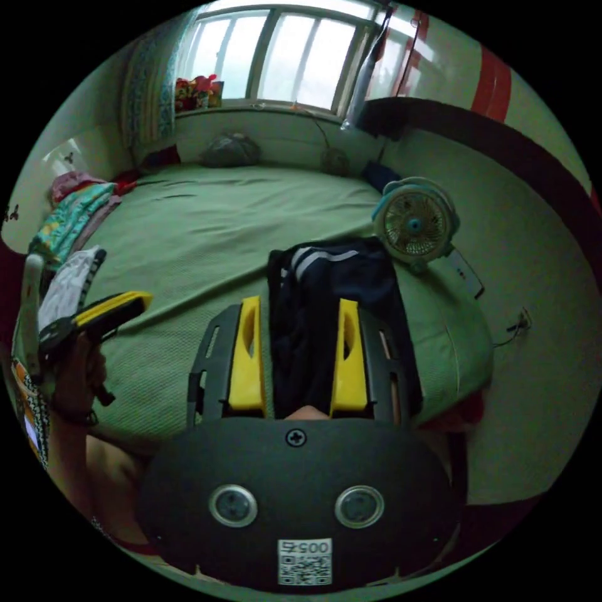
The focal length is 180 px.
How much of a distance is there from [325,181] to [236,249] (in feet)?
2.827

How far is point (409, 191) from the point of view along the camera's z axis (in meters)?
0.409

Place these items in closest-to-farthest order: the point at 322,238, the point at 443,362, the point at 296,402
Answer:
the point at 296,402 → the point at 443,362 → the point at 322,238

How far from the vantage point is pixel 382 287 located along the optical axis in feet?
1.001

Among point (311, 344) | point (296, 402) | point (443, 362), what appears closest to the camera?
point (296, 402)

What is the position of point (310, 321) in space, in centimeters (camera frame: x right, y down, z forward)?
(1.1, 2.3, 26.7)

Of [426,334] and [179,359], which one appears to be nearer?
[179,359]

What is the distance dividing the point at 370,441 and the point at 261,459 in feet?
0.112

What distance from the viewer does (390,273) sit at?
33.3 centimetres

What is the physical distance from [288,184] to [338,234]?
54.0 cm

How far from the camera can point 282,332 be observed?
263mm

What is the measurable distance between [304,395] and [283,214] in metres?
0.592

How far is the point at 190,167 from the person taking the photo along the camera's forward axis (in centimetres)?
84.4

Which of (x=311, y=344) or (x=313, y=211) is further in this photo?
(x=313, y=211)

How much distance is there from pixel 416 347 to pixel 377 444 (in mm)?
430

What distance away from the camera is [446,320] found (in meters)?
0.446

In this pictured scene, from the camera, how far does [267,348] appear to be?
308mm

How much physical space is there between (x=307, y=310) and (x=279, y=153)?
1370 millimetres

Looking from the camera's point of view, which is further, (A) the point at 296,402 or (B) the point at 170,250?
(B) the point at 170,250

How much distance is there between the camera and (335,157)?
3.329 feet

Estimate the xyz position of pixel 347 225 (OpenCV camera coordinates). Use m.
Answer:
(0.170, -0.309, 0.619)

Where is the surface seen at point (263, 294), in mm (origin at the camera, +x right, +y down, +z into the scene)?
(-85, -26, 374)

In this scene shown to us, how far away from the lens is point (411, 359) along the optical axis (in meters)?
0.277
